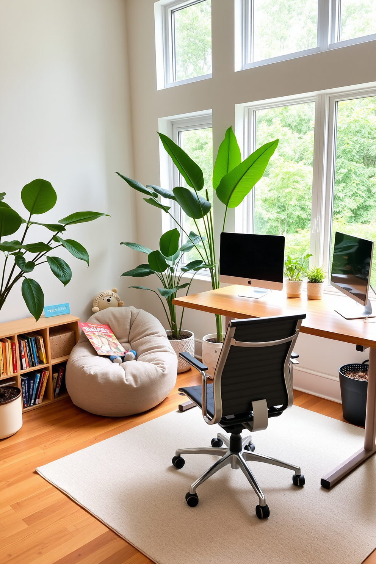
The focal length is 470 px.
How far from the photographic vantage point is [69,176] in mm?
3885

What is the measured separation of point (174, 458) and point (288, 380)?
0.80 m

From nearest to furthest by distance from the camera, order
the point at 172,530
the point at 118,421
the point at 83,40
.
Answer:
the point at 172,530 → the point at 118,421 → the point at 83,40

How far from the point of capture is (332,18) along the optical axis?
3.04m

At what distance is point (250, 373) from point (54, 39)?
308cm

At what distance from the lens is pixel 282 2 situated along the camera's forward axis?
331 centimetres

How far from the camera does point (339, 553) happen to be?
1924 millimetres

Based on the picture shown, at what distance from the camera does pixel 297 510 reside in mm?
2182

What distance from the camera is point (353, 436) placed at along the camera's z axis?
2822mm

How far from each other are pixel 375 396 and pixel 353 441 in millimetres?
402

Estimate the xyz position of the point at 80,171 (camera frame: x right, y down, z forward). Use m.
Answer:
(-0.91, -0.93, 3.96)

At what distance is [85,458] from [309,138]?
8.48 feet

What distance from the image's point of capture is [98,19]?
3.97 m

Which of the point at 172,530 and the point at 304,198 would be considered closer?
the point at 172,530

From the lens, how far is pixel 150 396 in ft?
10.3

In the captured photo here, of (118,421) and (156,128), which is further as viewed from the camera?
(156,128)

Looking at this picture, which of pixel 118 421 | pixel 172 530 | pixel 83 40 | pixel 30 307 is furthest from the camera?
pixel 83 40

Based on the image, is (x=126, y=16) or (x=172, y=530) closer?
(x=172, y=530)

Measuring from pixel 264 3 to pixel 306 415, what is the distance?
2.94m

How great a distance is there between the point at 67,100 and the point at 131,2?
1.17 meters

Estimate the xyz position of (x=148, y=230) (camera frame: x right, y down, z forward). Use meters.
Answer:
(-0.38, -0.49, 4.45)

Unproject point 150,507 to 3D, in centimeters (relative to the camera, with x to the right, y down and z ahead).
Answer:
(-18, 107, 222)

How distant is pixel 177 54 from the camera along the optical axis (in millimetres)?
4133
